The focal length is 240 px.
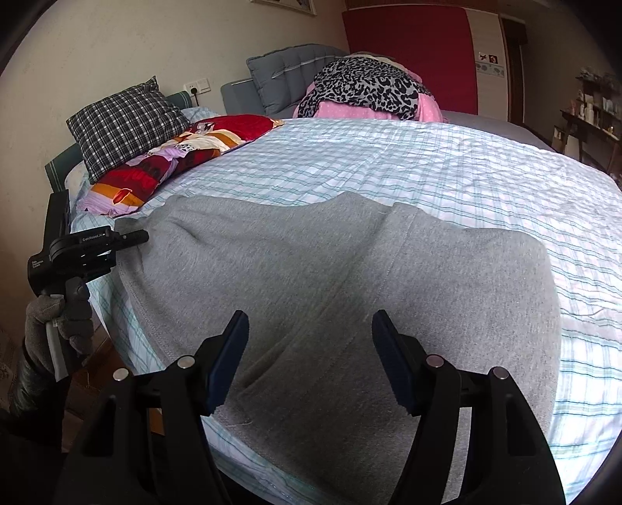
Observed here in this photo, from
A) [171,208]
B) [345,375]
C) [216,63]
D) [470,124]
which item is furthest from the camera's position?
[470,124]

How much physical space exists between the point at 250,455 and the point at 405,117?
118.1 cm

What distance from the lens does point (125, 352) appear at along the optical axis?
0.224m

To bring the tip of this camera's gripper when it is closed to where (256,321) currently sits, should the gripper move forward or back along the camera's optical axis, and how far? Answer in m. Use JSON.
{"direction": "forward", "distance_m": 0.056}

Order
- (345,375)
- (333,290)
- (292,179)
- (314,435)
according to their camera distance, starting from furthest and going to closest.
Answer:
(292,179) → (333,290) → (345,375) → (314,435)

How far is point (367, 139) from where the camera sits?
0.584 meters

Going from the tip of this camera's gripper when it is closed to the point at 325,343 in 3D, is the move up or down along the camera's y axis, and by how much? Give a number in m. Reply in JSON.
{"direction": "down", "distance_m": 0.020}

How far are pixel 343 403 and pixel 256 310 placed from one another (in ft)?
0.351

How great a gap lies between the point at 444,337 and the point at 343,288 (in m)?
0.083

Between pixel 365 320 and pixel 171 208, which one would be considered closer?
pixel 365 320

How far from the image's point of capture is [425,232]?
0.681 feet

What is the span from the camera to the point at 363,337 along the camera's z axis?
14.6 centimetres

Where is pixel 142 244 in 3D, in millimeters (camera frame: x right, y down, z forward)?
(-232, -14, 278)

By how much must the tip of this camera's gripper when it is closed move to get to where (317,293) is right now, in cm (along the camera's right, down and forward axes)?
(0.7, -0.5, 6.5)

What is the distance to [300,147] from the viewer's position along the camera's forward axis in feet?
1.973

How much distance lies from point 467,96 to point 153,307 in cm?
371.3

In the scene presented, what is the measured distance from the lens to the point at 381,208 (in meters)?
0.283

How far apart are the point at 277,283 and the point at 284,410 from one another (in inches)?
4.60

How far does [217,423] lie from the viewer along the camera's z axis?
13.7 cm

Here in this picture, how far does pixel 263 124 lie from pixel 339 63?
95.9 centimetres

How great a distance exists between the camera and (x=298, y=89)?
1433 mm

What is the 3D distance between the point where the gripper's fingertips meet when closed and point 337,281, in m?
0.075

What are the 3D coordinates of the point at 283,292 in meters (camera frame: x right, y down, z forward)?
(-0.021, 0.032, 0.202)

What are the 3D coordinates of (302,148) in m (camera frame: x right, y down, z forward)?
(-0.015, -0.286, 0.599)

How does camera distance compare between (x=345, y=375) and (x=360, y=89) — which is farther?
(x=360, y=89)

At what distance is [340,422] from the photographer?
10.6cm

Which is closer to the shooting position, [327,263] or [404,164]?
[327,263]
